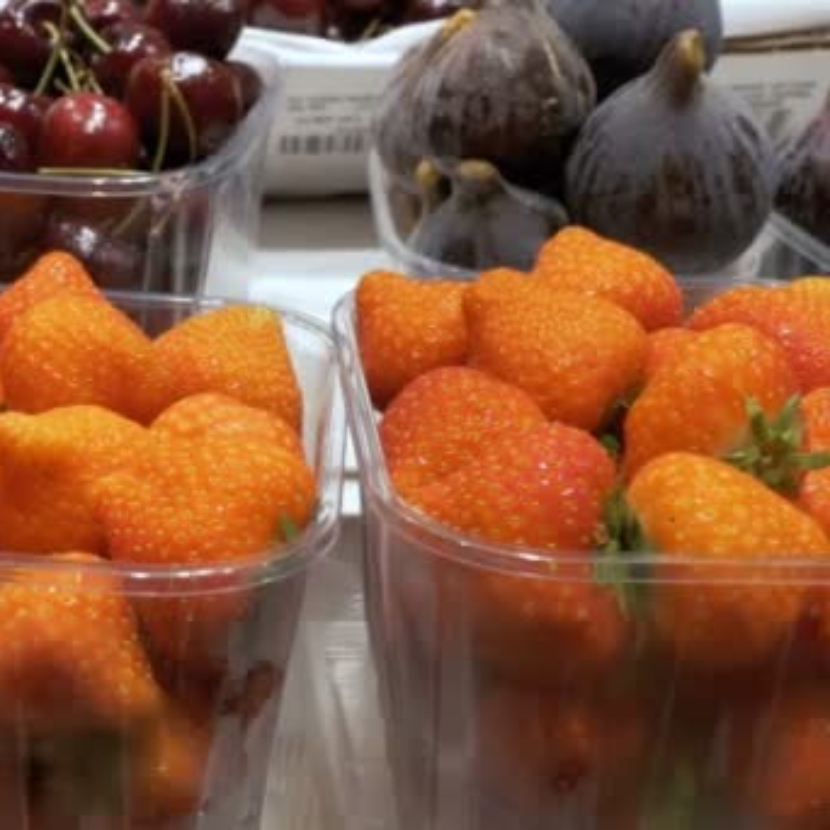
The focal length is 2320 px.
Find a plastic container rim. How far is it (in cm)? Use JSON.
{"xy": [30, 564], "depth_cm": 39.9}
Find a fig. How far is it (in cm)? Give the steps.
Pixel: (673, 166)
Endpoints: (661, 52), (697, 273)
Size in pixels = √((697 − 661)² + (273 − 52)²) = 224 px
True size ≈ 5.4 cm
Distance from the camera = focal length × true size / size in pixels = 2320 × 5.4 / 224 = 55.9 cm
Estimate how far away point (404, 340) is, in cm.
47.8
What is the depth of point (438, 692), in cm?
41.6
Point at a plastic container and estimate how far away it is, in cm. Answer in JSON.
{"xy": [30, 217], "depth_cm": 57.7}
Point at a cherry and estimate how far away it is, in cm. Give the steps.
Pixel: (185, 105)
Endpoints: (134, 69), (229, 137)
Size in pixels = √((229 − 134)² + (137 − 69)²) = 117 px
True size ≈ 3.1 cm
Distance from the camera = focal length × true size / size in pixels = 2320 × 3.1 / 117 = 61.5 cm
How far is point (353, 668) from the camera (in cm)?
49.9
